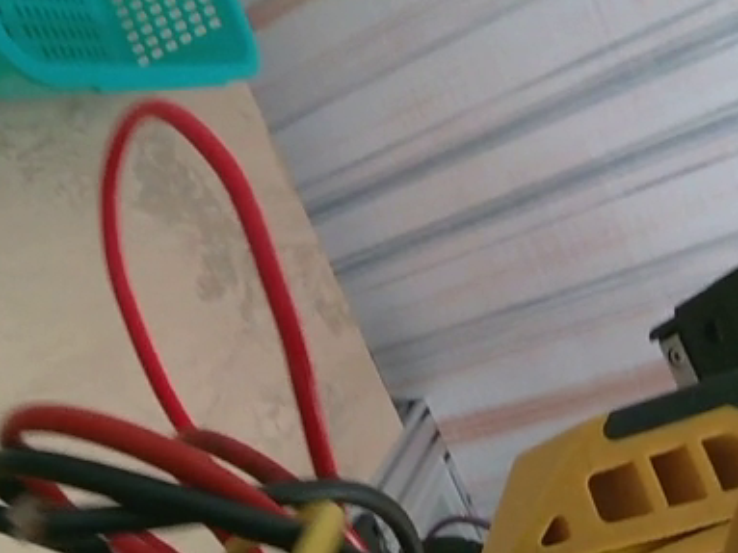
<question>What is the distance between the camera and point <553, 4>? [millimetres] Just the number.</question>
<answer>719</answer>
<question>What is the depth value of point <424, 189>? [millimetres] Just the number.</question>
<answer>817</answer>
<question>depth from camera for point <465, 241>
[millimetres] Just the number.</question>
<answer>820</answer>
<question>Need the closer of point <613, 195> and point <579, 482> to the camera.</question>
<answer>point <579, 482></answer>
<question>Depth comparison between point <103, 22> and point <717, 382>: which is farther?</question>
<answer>point <103, 22></answer>
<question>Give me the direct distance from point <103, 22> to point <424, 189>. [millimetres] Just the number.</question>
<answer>374</answer>
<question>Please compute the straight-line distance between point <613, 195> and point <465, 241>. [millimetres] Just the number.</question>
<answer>159</answer>
